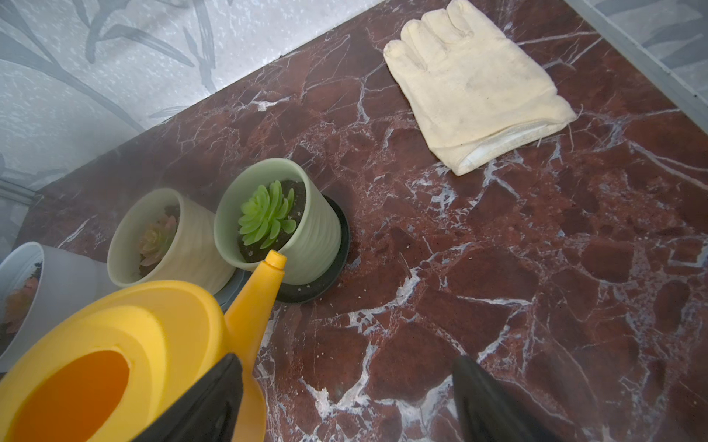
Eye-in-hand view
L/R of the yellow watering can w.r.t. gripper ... Left
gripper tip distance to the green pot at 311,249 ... 5.5 in
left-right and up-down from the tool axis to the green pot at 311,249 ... Left 1.3 in, down 1.4 in
